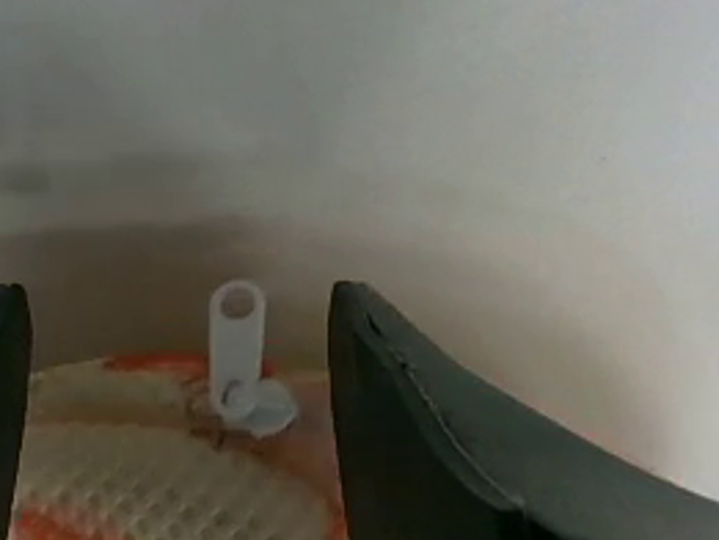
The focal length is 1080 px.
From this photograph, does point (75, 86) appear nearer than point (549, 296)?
Yes

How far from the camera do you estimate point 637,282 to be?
18.0cm

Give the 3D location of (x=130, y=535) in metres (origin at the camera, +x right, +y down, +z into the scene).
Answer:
(-0.037, 0.042, 0.173)

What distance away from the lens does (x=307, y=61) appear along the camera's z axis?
0.139 metres

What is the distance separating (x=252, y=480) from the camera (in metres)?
0.176

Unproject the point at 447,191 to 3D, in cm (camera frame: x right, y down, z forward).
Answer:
(1.2, -1.2, 16.1)

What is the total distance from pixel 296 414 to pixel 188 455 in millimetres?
19

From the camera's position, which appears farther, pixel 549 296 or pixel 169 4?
pixel 549 296

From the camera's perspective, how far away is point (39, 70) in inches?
5.43

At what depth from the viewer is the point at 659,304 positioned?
18.5 centimetres

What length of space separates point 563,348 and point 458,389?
9.4 cm

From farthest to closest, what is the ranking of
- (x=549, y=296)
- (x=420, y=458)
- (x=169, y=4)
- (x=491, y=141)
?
(x=549, y=296) → (x=491, y=141) → (x=169, y=4) → (x=420, y=458)

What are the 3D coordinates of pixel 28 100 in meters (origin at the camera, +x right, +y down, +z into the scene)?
(-0.045, -0.023, 0.142)

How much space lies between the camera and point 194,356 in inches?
7.65

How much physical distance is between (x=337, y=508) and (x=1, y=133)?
3.15 inches

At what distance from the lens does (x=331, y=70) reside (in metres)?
0.140

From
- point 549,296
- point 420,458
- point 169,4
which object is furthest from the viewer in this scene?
point 549,296

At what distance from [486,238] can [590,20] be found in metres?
0.044

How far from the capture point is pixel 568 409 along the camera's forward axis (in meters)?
0.213

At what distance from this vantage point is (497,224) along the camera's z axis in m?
0.167

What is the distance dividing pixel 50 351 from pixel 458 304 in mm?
74

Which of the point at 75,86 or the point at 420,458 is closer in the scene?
the point at 420,458

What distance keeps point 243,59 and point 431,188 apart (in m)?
0.037
